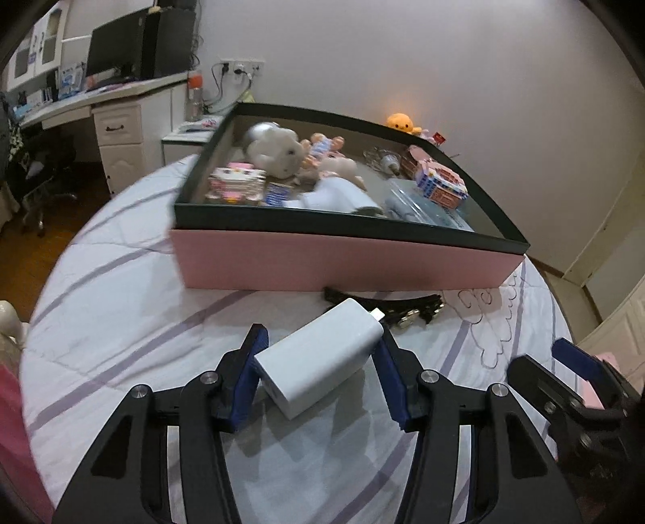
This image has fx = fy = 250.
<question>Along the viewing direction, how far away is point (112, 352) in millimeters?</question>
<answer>93</answer>
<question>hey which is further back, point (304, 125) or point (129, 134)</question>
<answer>point (129, 134)</answer>
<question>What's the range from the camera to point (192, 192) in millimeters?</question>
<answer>128</answer>
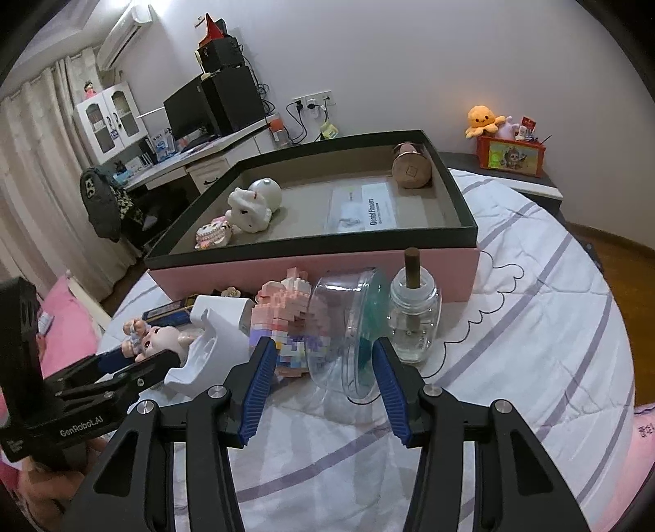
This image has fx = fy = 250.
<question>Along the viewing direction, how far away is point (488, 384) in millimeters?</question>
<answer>110</answer>
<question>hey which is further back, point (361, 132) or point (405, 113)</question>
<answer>point (361, 132)</answer>
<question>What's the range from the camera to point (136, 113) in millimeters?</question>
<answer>1467</answer>
